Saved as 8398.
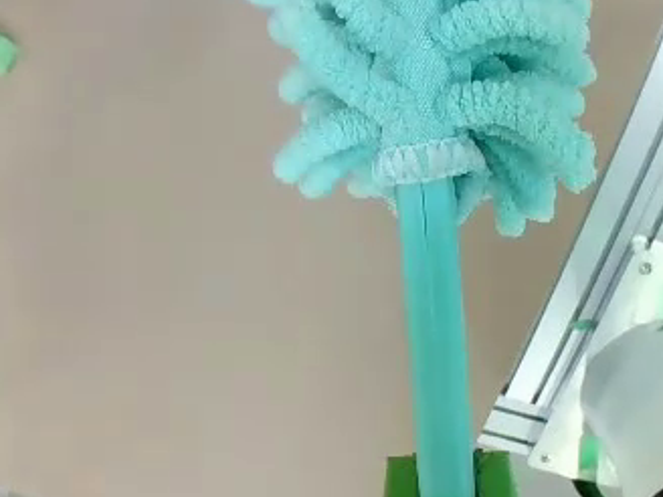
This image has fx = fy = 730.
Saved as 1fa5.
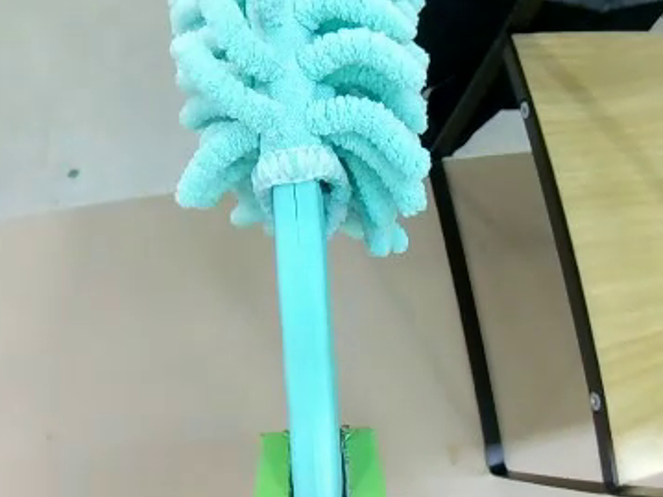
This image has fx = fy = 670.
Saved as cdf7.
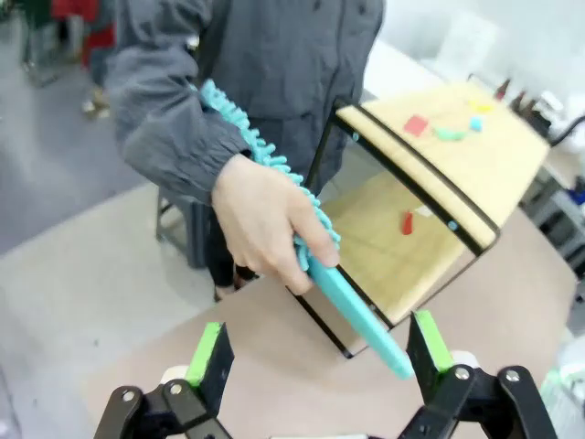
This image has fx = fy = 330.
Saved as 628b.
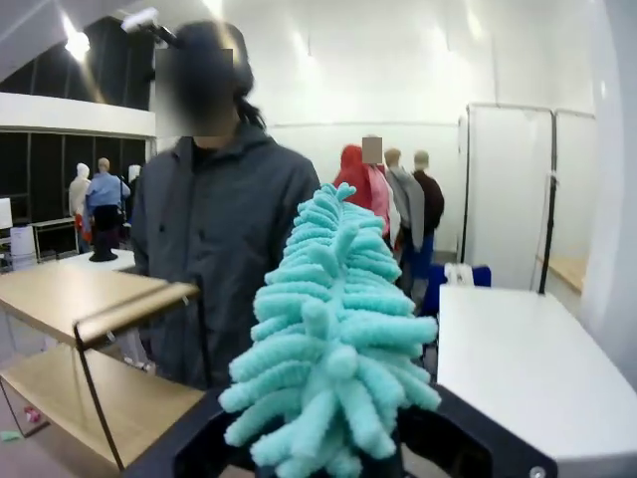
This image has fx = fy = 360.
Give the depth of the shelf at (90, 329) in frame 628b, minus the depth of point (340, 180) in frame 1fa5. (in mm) 184 millimetres
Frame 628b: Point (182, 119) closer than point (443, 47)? yep
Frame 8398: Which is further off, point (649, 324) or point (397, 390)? point (649, 324)
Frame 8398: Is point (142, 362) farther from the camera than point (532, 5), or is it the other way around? point (142, 362)
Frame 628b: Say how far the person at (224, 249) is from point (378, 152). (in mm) 2058 millimetres
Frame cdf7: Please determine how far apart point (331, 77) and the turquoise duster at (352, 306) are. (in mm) 455 millimetres
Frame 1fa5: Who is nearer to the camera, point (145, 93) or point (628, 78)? point (628, 78)
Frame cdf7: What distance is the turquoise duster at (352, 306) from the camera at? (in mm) 263 millimetres
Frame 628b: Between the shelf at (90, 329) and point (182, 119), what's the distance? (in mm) 490 millimetres
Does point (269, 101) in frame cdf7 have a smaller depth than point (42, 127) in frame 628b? yep
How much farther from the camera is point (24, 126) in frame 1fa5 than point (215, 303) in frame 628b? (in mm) 672 millimetres
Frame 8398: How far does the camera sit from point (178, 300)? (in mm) 465 millimetres
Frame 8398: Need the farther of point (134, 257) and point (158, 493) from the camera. point (158, 493)
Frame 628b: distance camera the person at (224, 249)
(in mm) 695 millimetres
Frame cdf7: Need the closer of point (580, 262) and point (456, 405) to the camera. point (456, 405)
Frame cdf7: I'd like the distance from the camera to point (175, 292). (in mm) 1450 millimetres
